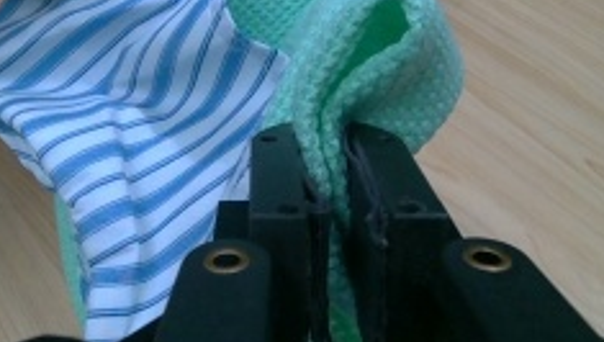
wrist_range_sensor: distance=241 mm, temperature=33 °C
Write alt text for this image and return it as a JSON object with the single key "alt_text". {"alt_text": "Black gripper jaws holding a fold of green fabric next to blue and white fabric on a light surface."}
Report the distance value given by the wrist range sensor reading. The wrist range sensor reads a distance of 241 mm.
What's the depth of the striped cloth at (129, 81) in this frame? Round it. Estimated at 0.14 m.
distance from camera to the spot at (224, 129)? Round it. The spot at (224, 129) sits about 0.13 m away.
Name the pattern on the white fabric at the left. Blue stripes
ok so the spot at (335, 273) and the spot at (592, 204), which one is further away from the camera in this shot I think the spot at (592, 204).
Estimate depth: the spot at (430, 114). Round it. That's 0.11 m.
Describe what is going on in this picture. A black two-fingered gripper is pinching a folded piece of textured mint-green fabric. Another piece of fabric, white with blue stripes, lies to the left. Both are above a light surface that looks like wood.
